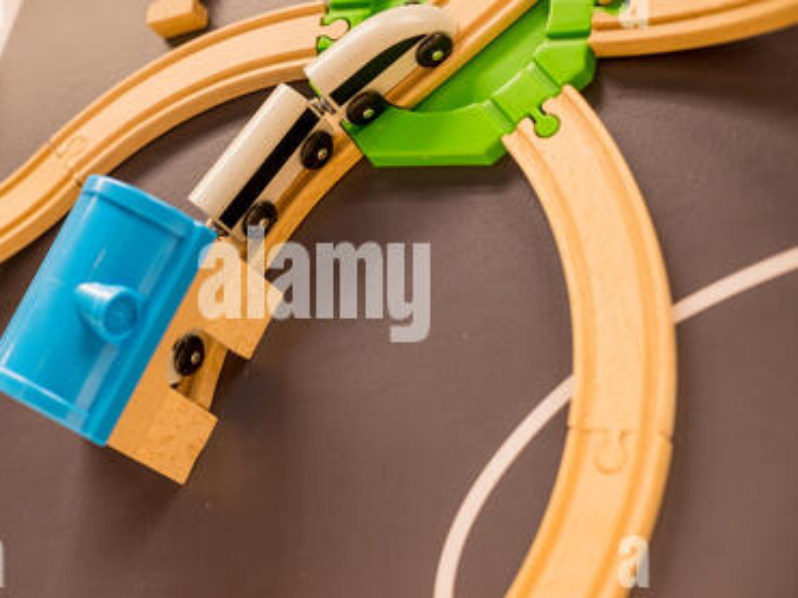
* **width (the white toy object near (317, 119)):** 2.6 cm.
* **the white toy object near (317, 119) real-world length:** 12.5 cm.
